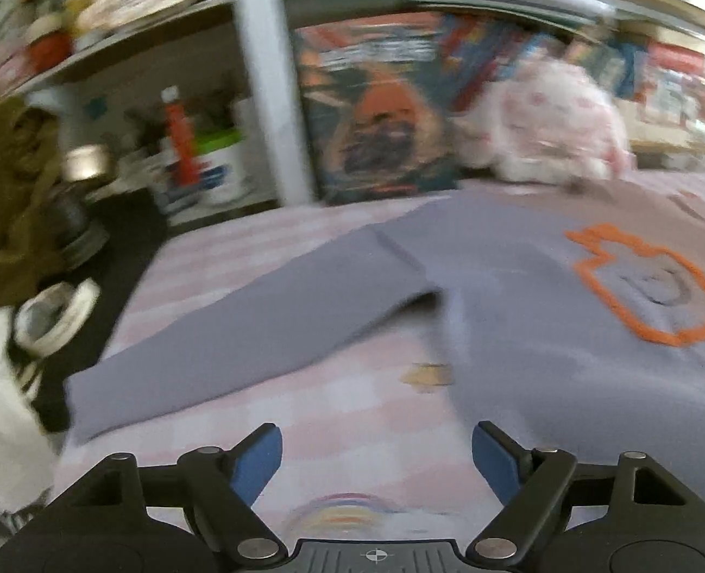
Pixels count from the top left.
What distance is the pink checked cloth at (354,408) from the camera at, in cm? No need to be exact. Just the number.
22
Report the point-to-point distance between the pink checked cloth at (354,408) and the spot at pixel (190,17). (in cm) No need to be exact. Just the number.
55
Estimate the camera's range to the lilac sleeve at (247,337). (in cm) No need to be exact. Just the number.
29
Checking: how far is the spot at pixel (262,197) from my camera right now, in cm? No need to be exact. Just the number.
57
